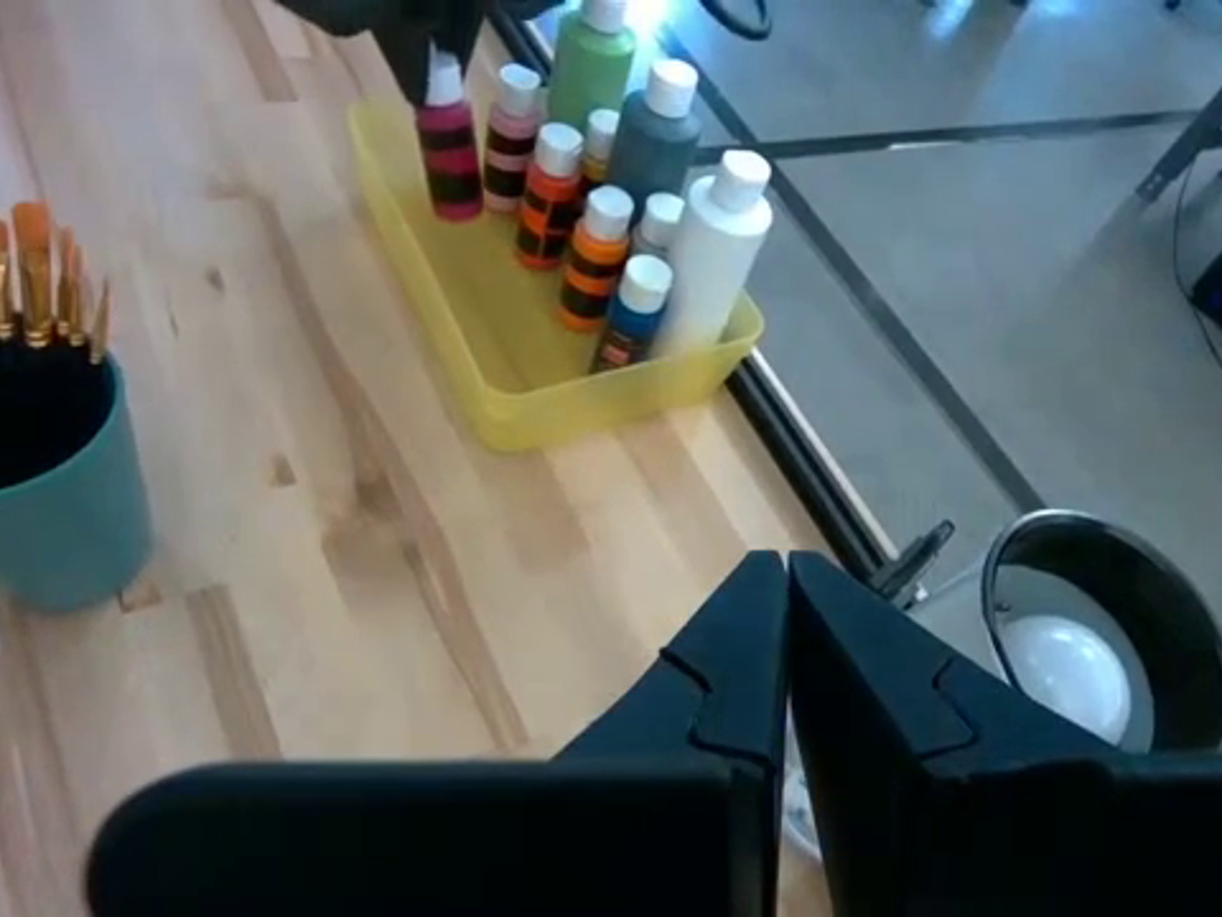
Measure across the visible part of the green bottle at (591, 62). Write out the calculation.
True span ≈ 4.7 cm
Opposite edges: (556, 57), (629, 69)
Apparent span = √((629 − 556)² + (69 − 57)²) = 74 px
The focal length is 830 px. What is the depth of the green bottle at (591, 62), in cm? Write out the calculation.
Depth = focal length × true span ÷ apparent span = 830 × 4.7 ÷ 74 = 52.7 cm
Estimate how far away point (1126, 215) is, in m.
2.70
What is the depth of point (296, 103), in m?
0.60
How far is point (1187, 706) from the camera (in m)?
0.32
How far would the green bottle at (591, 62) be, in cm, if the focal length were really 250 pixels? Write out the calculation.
Depth = focal length × true span ÷ apparent span = 250 × 4.7 ÷ 74 = 15.9 cm
